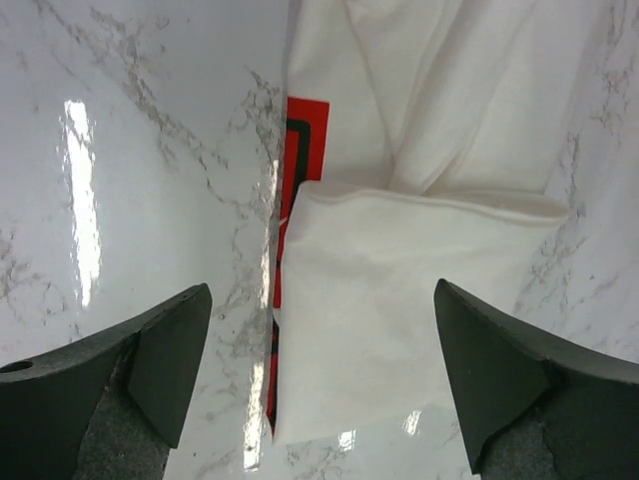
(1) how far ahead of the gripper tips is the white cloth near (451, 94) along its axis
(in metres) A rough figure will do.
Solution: 0.14 m
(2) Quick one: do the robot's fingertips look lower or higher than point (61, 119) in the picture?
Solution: lower
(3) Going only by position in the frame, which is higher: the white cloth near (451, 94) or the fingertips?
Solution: the white cloth near (451, 94)
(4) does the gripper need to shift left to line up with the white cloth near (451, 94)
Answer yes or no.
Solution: no
